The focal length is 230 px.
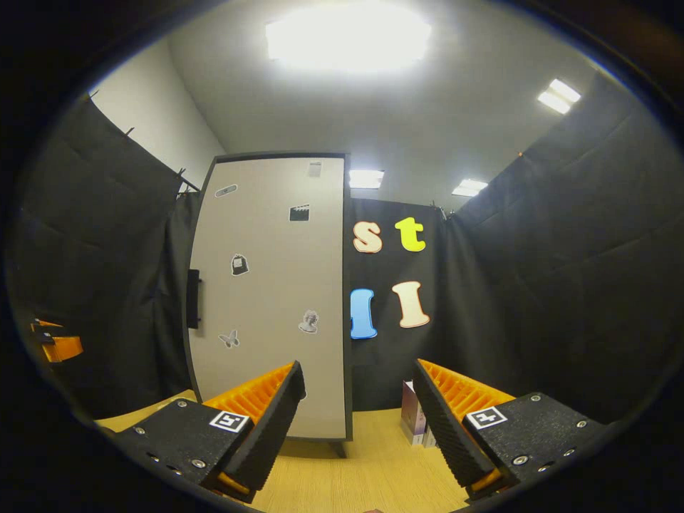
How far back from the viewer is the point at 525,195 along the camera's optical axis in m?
0.678

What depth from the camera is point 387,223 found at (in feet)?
4.720

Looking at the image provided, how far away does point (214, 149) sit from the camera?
2.022 m

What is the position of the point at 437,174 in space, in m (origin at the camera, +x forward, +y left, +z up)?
(2.778, -1.296, 1.302)

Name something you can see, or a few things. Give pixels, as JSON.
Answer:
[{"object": "door handle", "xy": [194, 299]}]

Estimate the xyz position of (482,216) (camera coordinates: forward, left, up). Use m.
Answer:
(1.009, -0.726, 0.238)

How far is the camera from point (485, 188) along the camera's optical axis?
0.974 meters

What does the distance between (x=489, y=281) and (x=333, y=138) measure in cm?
221.9

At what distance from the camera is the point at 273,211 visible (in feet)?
1.311

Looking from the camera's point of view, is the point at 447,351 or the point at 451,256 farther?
the point at 451,256

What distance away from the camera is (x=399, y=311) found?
1150 mm

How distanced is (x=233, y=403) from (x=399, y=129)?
2570 millimetres

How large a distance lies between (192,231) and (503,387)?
1.236 metres

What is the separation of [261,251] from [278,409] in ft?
1.059

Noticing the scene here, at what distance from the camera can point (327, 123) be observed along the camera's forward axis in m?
1.981

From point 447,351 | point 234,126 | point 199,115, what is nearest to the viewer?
point 447,351

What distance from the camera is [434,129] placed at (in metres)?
1.908

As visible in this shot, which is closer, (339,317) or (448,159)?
(339,317)
